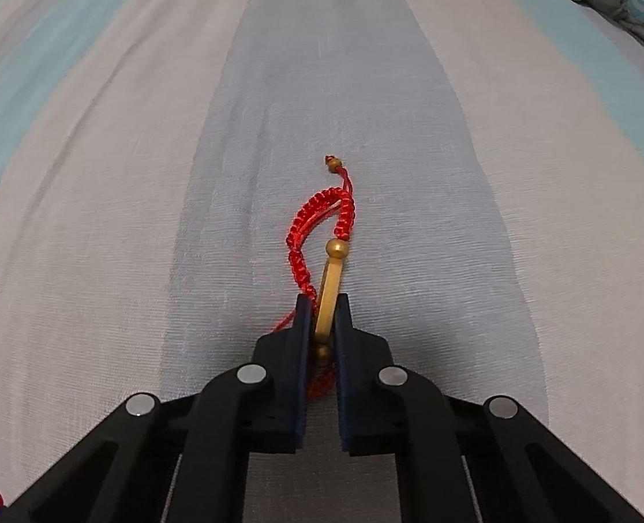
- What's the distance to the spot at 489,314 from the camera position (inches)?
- Maybe 5.2 inches.
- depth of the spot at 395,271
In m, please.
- Maybe 0.139 meters.
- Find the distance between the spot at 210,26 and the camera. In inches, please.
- Maybe 8.8 inches.
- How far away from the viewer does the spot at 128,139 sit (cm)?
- Approximately 16.7 centimeters.
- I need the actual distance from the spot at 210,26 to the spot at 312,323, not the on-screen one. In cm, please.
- The distance is about 24.3 centimeters.
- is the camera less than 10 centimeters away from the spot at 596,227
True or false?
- False.
